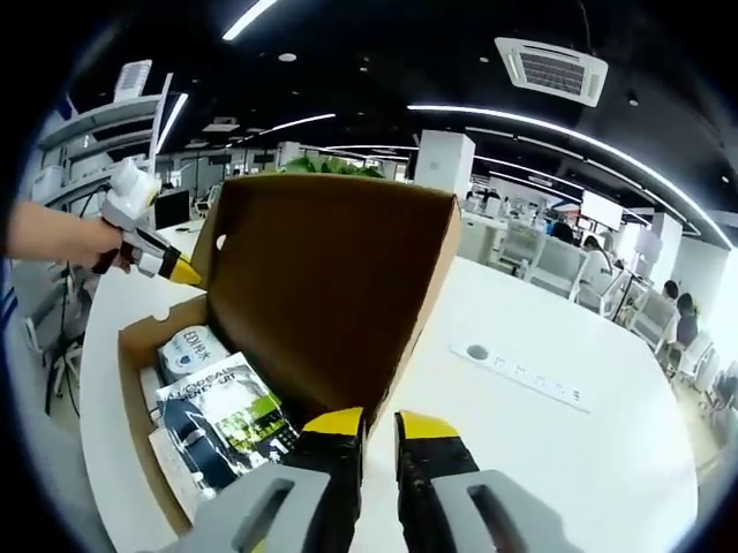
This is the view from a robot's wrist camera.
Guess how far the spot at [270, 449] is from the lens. 149 mm
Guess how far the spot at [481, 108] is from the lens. 2778 mm
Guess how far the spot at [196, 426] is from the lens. 136 mm
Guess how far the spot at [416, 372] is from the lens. 339 mm
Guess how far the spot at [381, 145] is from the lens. 5315 mm
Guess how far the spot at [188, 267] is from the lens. 240 mm
